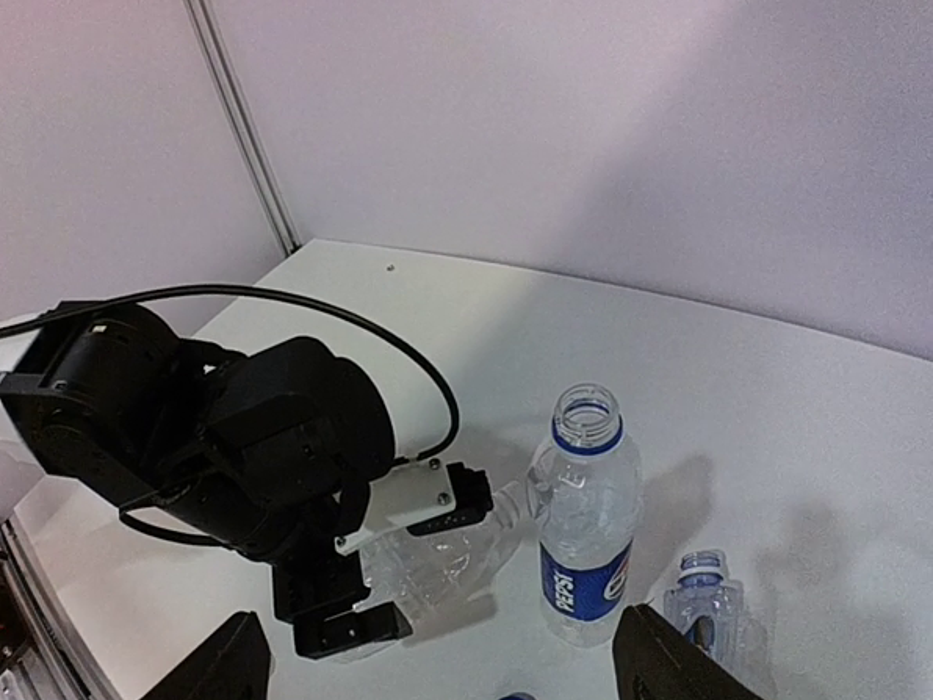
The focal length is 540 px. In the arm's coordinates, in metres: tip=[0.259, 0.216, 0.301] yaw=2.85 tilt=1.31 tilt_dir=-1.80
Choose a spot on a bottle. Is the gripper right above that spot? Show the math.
Bottle: at (583, 478)
Going straight down, the gripper lands: below the image
Offset right in the image ≈ 0.043 m
Offset up in the image ≈ 0.102 m
Image right, in the arm's axes = (cos(yaw), sin(yaw)) = (cos(2.85), sin(2.85)) = (-0.958, 0.287)
Image up, in the arm's axes = (-sin(yaw), cos(yaw)) = (-0.287, -0.958)
Move = offset right · image right + offset up · image up = 0.043 · (-0.958, 0.287) + 0.102 · (-0.287, -0.958) = (-0.070, -0.085) m
Goal = tip + move = (0.259, 0.216) + (-0.070, -0.085) = (0.189, 0.131) m
Length of the move = √((-0.070)² + (-0.085)²) = 0.110 m
Lined up (within 0.02 m)? 0.110 ≥ 0.02, so no
